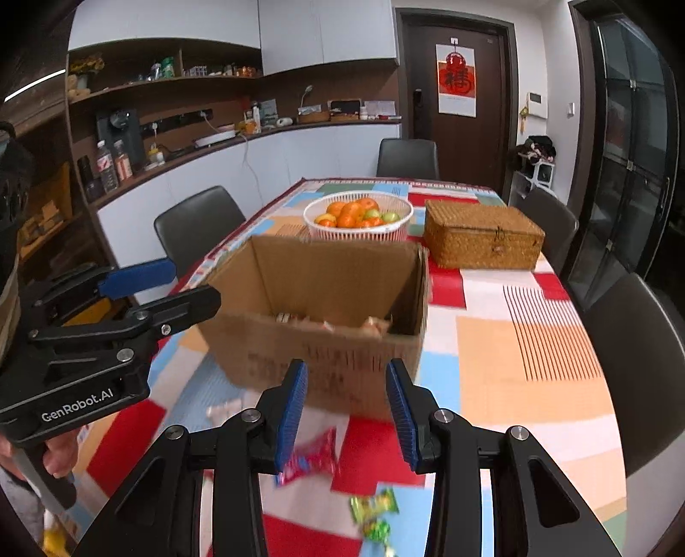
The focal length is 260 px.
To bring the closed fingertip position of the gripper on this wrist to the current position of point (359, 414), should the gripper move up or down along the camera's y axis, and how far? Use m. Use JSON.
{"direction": "down", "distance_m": 0.095}

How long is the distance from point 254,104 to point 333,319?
2379 millimetres

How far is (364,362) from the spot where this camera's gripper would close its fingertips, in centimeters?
7.8

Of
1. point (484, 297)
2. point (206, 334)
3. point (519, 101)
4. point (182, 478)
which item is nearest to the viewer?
point (182, 478)

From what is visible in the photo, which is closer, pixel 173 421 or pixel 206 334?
pixel 206 334

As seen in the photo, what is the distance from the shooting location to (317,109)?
179.9 centimetres

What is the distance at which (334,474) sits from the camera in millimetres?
233

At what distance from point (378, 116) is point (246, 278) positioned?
76.77 inches

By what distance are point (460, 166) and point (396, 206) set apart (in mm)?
1870

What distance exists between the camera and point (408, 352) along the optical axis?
0.184 metres

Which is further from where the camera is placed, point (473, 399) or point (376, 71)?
point (376, 71)

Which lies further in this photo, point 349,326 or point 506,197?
point 506,197

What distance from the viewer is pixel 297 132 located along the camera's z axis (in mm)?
1725

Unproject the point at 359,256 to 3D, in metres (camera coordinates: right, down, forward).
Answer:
(0.016, -0.046, 0.313)

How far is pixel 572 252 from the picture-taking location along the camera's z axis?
4.464 feet

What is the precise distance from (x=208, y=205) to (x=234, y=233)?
29.8 cm

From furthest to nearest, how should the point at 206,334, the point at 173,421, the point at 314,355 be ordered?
the point at 173,421, the point at 206,334, the point at 314,355

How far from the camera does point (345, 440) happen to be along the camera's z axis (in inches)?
10.42

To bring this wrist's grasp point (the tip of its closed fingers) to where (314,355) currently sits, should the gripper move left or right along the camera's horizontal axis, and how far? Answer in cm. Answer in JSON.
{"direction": "left", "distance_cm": 2.7}

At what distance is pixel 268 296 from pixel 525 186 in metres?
2.157

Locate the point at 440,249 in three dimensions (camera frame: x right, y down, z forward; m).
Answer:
(0.185, -0.091, 0.492)

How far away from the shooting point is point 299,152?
5.993 feet

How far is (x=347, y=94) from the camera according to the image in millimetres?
1676

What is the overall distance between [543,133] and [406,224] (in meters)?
2.098

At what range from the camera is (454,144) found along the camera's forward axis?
189.8cm

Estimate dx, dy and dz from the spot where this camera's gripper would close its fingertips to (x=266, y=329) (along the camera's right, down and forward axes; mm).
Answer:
(-67, -8, 82)

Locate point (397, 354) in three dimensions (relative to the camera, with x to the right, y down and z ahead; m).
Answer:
(0.037, 0.043, 0.188)
